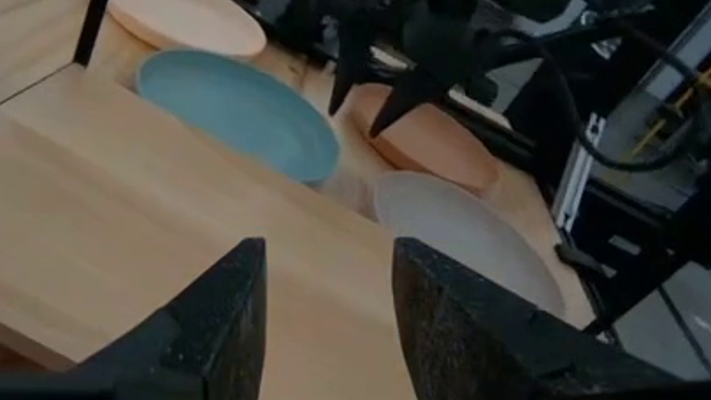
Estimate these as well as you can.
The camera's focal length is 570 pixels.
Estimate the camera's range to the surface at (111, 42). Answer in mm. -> 478 millimetres
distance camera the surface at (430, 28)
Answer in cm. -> 43.2 centimetres
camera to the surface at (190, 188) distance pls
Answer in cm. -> 30.9 centimetres
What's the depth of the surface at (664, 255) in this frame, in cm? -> 82.2 centimetres
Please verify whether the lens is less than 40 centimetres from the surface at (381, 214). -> No
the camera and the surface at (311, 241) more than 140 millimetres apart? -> Yes
